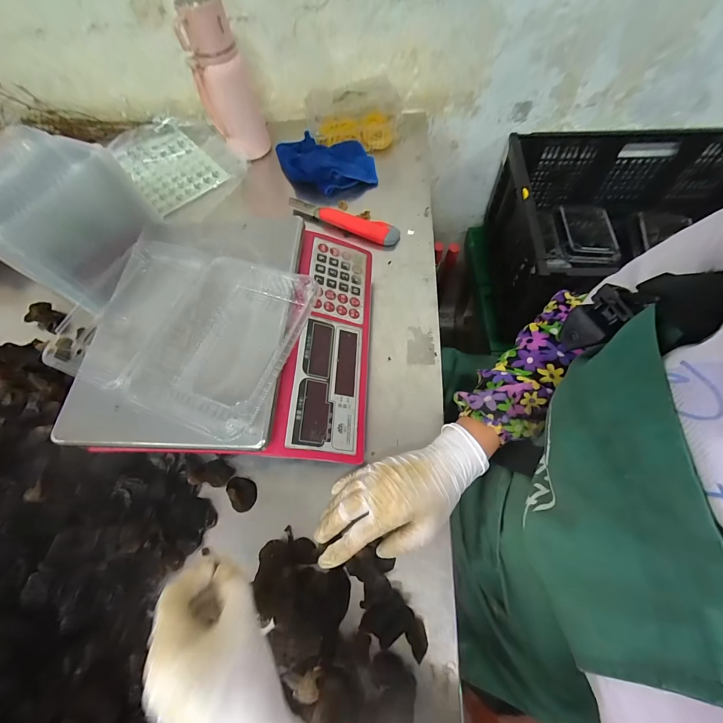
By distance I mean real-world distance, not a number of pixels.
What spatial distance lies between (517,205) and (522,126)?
0.572 feet

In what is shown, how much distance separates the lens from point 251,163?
2.117 ft

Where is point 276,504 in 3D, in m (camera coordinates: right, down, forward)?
(-0.100, 0.167, 0.380)

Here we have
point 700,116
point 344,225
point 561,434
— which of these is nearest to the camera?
point 561,434

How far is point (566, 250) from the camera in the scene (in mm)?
751

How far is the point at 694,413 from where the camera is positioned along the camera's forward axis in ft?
0.55

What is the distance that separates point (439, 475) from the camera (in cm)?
32.5

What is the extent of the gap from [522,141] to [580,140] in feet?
0.41

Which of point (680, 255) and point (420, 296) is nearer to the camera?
point (680, 255)

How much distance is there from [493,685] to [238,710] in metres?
0.30

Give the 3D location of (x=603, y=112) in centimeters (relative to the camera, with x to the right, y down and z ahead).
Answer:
(48.3, -49.8, 65.2)

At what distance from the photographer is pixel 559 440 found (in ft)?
0.83

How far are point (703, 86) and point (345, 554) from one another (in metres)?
0.98

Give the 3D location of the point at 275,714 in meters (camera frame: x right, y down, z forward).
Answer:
(-0.052, 0.213, 0.197)

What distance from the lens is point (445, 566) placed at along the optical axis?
1.100 feet

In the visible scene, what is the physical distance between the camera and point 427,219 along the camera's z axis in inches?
21.71

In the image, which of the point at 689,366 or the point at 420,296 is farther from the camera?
the point at 420,296

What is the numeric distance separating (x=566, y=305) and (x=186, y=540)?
1.633 ft

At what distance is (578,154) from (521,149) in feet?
0.44

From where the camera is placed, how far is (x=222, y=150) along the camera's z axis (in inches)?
26.37

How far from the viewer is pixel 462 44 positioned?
540mm

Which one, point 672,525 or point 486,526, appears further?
point 486,526

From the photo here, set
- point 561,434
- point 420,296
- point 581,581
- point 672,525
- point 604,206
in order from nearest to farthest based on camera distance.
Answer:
point 672,525 < point 581,581 < point 561,434 < point 420,296 < point 604,206
